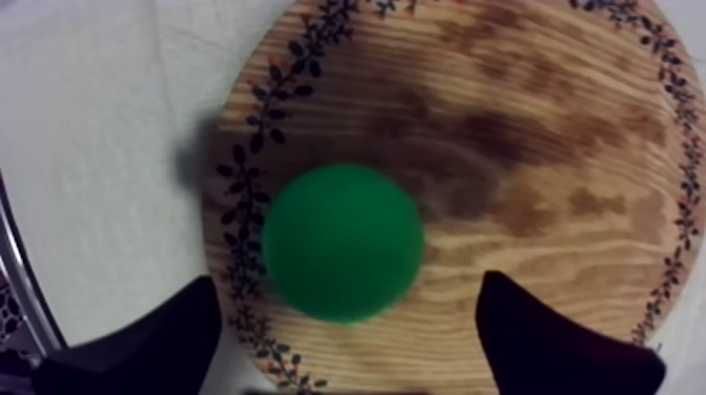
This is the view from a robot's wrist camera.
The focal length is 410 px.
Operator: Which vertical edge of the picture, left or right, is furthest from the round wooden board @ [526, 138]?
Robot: left
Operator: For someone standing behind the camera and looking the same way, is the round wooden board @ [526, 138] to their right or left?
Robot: right
